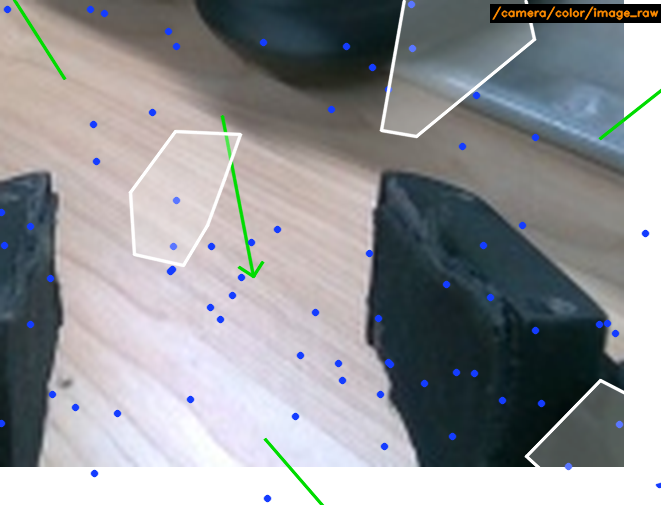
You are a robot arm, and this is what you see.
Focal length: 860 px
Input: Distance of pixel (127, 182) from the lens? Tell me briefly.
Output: Depth: 27.7 cm.
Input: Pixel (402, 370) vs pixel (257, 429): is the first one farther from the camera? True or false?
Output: False.
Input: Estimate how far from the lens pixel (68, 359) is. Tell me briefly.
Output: Its depth is about 23.7 cm.
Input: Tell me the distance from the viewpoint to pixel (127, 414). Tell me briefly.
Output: The depth is 22.5 cm.
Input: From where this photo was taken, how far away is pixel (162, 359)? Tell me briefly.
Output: That's 23.6 cm.
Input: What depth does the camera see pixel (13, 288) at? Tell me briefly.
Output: 7.2 cm.
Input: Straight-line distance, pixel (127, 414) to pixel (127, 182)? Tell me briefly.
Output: approx 8.4 cm
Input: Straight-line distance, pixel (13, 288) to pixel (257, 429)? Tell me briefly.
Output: Estimated: 15.7 cm.
